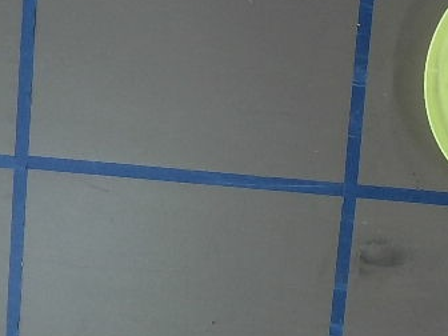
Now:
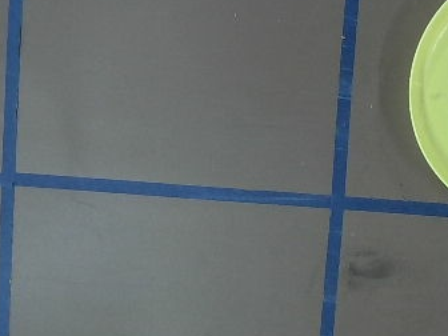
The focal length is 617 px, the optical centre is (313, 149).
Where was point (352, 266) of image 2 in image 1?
[363, 254]
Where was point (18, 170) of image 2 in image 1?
[30, 152]
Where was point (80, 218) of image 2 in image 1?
[92, 201]
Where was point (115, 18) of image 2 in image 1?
[130, 1]
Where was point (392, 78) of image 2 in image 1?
[407, 66]
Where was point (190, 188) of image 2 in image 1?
[202, 174]
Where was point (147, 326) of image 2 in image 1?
[158, 310]
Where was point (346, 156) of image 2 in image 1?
[359, 144]
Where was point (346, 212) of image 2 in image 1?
[358, 200]
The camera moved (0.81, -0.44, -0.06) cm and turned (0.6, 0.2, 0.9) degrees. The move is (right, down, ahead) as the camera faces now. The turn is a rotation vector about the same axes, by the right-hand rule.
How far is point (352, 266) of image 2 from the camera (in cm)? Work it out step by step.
In image 1: (363, 254)
Lens distortion: small
Corrected for the turn = (363, 254) rotated by (-0.6, -0.2, -0.9) degrees = (363, 260)
Parallax in x = 363 - 352 = 11 px
Pixels from centre = 363 - 313 = 50 px
Depth = (focal length * move right - pixels from centre * move ahead) / parallax = (617 * 0.81 - 50 * (-0.06)) / 11 = (499.77 - (-3)) / 11 = 502.77 / 11 = 45.7 cm
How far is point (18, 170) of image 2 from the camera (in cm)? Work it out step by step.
In image 1: (30, 152)
Lens distortion: small
Corrected for the turn = (30, 152) rotated by (-0.6, -0.2, -0.9) degrees = (27, 163)
Parallax in x = 27 - 18 = 9 px, too small to triangulate
Estimated depth: about 45.5 cm
